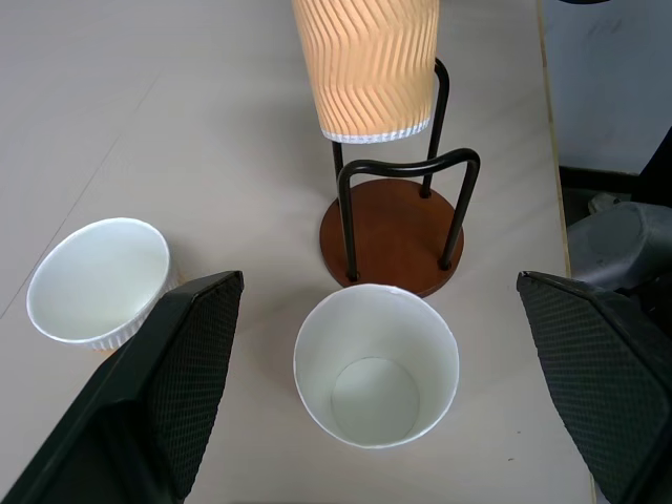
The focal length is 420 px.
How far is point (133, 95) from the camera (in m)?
0.428
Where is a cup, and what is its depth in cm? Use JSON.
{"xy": [99, 284], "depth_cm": 25.2}
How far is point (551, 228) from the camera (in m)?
0.305
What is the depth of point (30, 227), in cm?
34.9
